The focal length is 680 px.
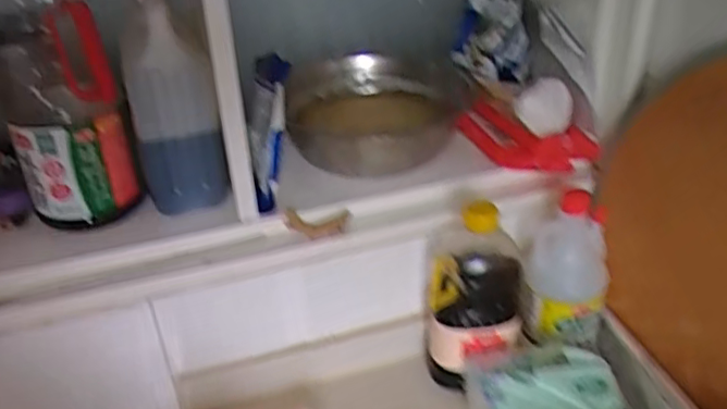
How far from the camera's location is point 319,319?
0.750m

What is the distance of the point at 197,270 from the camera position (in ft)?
2.227

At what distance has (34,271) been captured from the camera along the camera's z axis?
2.152 feet

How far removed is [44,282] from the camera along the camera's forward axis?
2.140 ft

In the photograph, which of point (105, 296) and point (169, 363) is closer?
point (105, 296)

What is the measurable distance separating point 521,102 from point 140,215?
0.418m

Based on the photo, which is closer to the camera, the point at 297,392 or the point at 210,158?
the point at 210,158

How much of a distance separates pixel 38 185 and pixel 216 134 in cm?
18.1

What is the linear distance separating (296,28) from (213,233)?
0.477m

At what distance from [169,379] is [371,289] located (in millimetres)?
239

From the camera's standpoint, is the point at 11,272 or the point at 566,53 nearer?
the point at 11,272

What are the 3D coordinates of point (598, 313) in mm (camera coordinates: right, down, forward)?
(254, 119, 735)

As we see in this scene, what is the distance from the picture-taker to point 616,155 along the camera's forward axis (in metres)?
0.745

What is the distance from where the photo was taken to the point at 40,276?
0.654 metres

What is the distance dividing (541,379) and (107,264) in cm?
44.3

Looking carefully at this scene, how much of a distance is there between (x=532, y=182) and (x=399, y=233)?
162 mm

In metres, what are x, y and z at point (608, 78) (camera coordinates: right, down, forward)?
(0.264, -0.135, 0.728)

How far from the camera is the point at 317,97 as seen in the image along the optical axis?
0.873 m

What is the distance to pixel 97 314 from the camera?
658mm

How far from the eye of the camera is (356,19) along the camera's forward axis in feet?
3.535

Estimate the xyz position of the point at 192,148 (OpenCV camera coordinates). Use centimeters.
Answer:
(-17.1, -5.6, 67.4)
